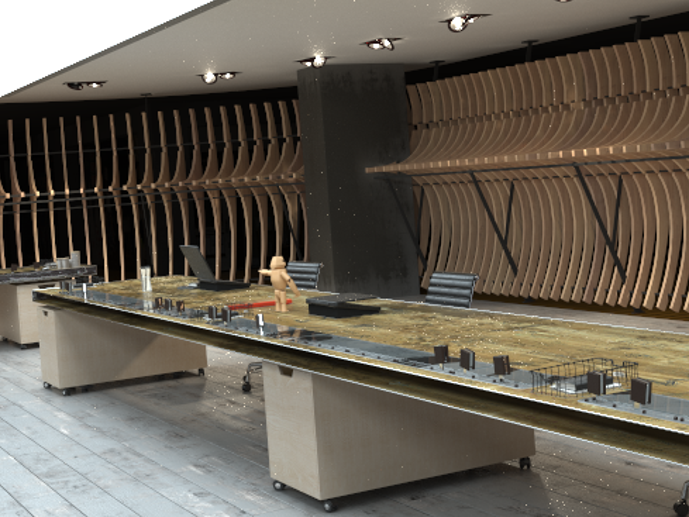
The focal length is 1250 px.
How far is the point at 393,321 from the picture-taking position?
5.95m

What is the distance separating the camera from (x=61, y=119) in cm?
2329

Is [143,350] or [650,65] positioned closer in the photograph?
[143,350]

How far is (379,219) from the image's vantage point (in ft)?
48.3

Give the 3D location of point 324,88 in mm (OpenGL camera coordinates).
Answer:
(-225, 1965, -14373)

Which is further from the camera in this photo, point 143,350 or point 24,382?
point 24,382

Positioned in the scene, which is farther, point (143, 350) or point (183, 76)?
point (183, 76)

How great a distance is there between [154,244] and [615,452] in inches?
452

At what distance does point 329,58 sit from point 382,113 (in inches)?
51.2

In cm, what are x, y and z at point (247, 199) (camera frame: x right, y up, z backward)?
(-128, 79, -1668)

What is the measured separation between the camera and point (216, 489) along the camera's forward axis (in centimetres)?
612

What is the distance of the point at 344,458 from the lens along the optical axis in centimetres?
554

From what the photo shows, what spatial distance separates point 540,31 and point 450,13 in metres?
2.16

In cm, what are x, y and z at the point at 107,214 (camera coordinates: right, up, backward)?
(-459, 86, -2477)

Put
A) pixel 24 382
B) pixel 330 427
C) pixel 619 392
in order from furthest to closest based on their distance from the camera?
1. pixel 24 382
2. pixel 330 427
3. pixel 619 392

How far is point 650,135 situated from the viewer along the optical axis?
10.9m

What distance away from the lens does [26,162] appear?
102ft

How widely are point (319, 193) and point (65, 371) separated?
577cm

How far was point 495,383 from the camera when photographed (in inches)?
158

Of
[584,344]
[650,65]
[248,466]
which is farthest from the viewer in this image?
[650,65]

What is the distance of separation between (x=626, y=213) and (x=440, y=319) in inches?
245

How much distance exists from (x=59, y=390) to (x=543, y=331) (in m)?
5.43

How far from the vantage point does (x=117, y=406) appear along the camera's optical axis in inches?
344
